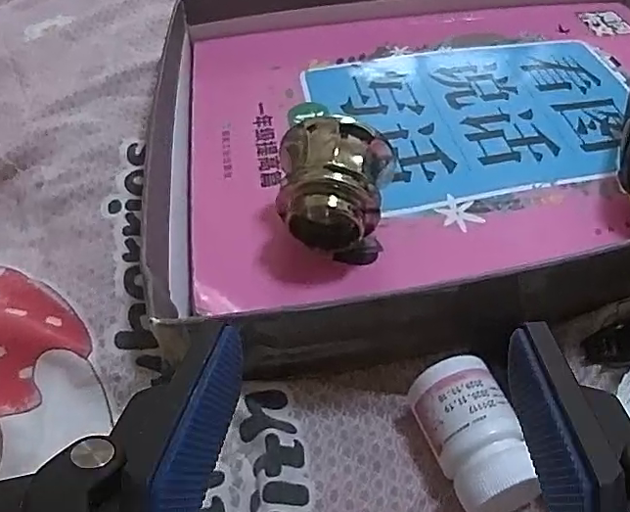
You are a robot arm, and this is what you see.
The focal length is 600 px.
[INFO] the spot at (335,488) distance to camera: 6.7 in
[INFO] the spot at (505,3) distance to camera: 13.6 in
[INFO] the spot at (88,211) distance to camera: 9.9 in
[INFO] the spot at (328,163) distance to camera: 8.1 in
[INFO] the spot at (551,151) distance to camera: 9.9 in
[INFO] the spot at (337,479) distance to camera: 6.8 in
